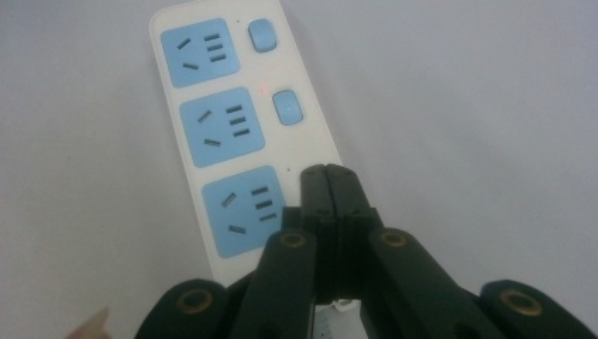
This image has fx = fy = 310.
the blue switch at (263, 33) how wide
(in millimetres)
13mm
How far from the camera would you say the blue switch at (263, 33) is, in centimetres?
15.9cm
